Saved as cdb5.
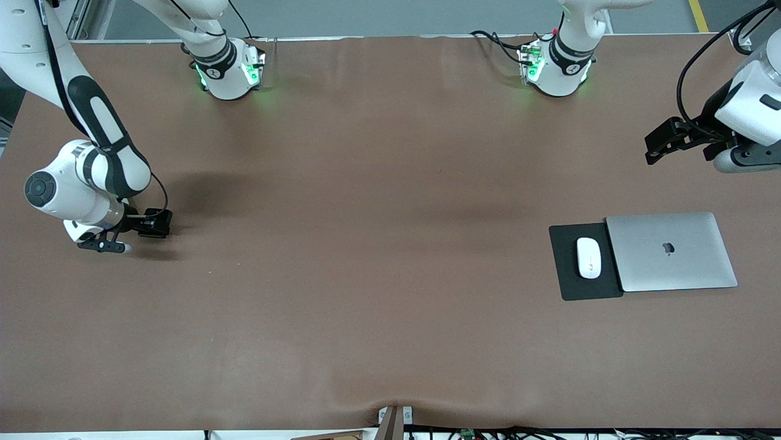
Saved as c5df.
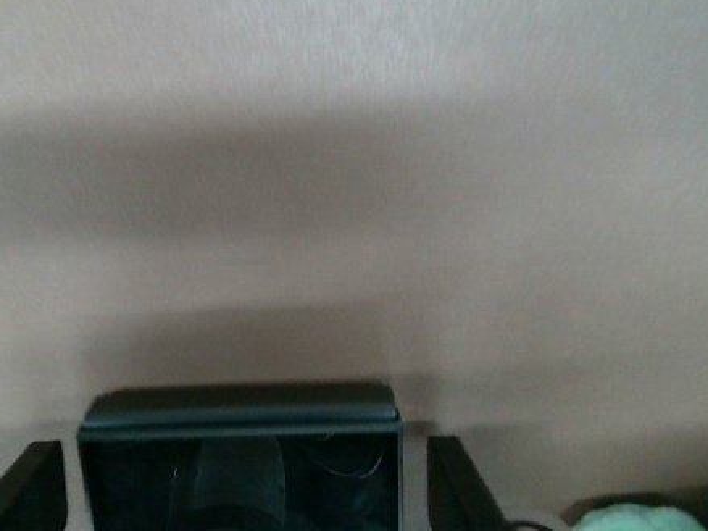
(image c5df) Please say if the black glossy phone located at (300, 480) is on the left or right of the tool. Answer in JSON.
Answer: {"value": "right"}
